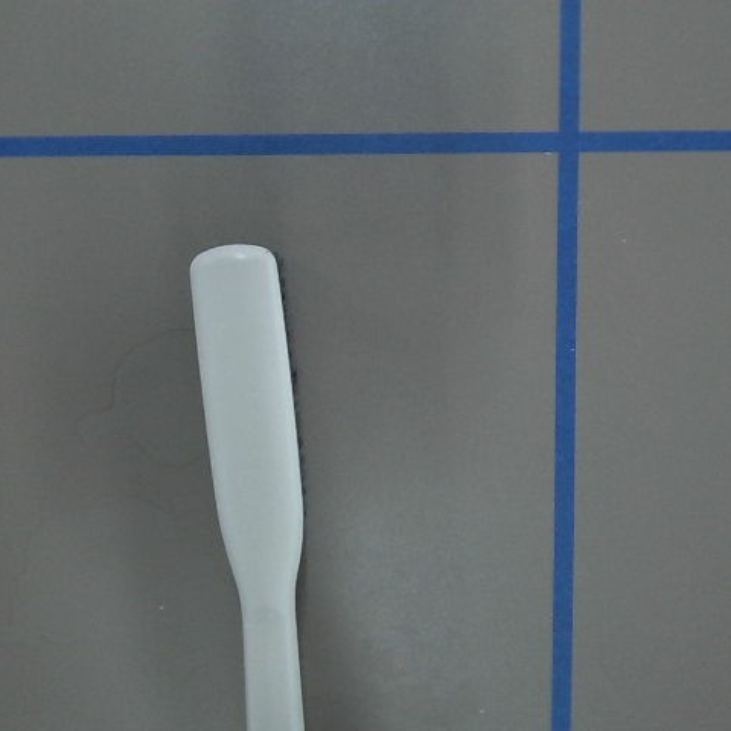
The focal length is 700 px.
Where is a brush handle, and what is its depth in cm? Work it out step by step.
Position in the image: (239, 328)
Edge pixels: (215, 493), (298, 484)
Apparent size = √((298 - 215)² + (493 - 484)²) = 83 px
Physical size ≈ 3.8 cm
Depth = focal length · physical size / apparent size = 700 · 3.8 / 83 = 32.0 cm
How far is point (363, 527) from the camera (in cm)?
36.1
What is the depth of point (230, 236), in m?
0.357
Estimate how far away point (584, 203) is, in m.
0.350
